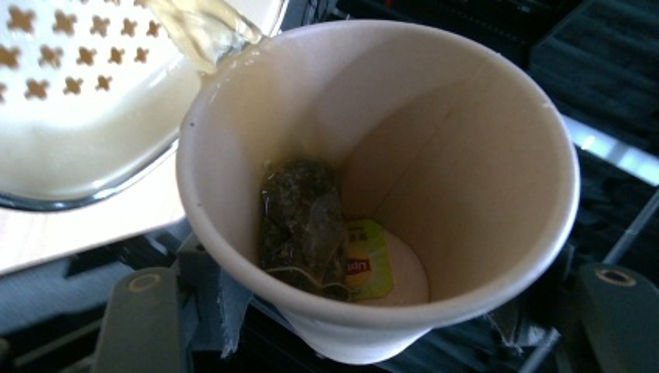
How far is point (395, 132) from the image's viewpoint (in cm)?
11.5

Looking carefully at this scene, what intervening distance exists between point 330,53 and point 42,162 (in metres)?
0.090

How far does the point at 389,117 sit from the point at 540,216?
0.191ft

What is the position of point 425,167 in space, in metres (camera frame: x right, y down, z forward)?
(0.034, -0.007, 0.117)

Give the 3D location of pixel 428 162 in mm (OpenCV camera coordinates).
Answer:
(34, -8, 114)

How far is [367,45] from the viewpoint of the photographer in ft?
0.293

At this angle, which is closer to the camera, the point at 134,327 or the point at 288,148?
the point at 134,327

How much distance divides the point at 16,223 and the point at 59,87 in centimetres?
20.4

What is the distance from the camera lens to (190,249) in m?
0.070

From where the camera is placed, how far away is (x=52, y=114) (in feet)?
0.345

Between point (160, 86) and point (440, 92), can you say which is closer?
point (440, 92)

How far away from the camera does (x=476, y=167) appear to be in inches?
3.56

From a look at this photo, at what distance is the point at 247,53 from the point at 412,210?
88mm

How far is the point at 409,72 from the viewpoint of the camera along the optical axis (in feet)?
0.304

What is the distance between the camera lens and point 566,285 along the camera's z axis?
6.9 cm

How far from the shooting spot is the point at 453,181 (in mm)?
103

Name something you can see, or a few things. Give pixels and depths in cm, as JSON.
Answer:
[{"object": "tipped paper cup", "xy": [378, 176], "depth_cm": 13.8}]

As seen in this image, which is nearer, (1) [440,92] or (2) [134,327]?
(2) [134,327]
